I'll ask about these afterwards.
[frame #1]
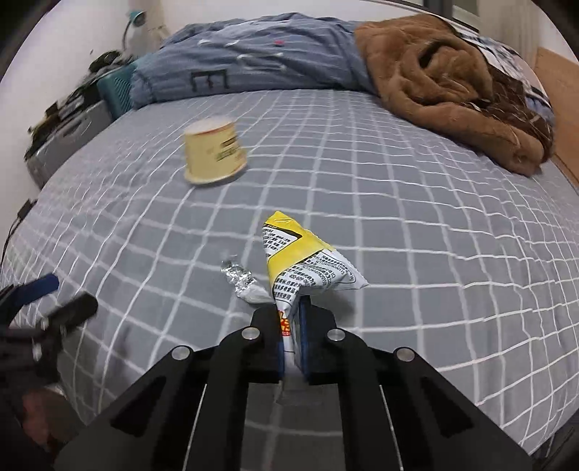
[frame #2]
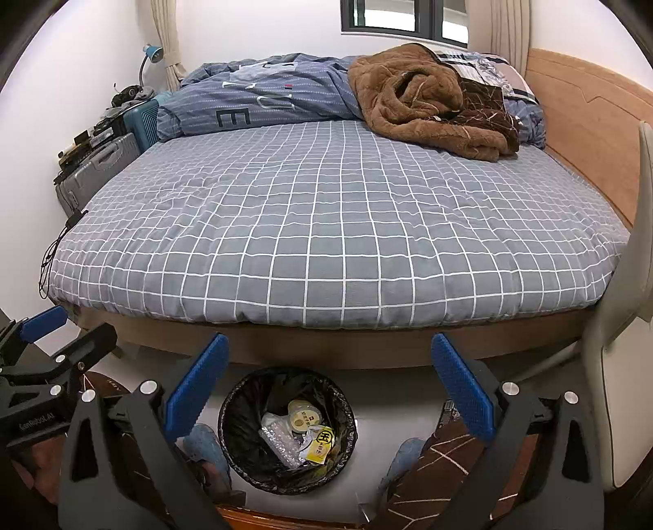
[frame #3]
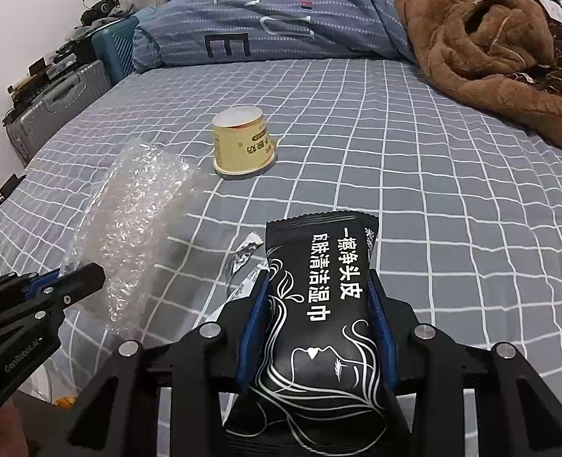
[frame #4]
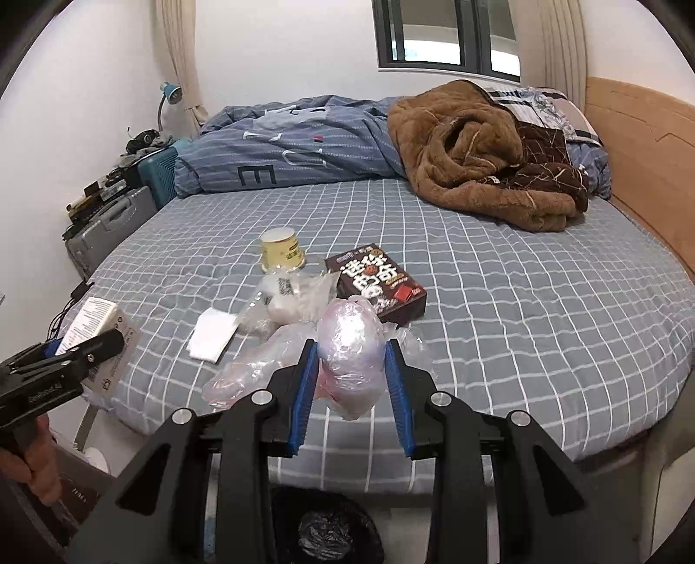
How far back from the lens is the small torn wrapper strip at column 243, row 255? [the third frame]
About 0.273 m from the camera.
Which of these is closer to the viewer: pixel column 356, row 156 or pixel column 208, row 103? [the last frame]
It's pixel column 356, row 156.
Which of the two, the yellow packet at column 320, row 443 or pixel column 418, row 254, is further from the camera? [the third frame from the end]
The yellow packet at column 320, row 443 is further away.
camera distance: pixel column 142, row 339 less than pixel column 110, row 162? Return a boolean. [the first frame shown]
true
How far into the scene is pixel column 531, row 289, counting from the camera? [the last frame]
0.408 m from the camera.
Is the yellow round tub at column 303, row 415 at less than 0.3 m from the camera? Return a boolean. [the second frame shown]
false
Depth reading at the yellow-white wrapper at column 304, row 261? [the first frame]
Roughly 0.102 m.
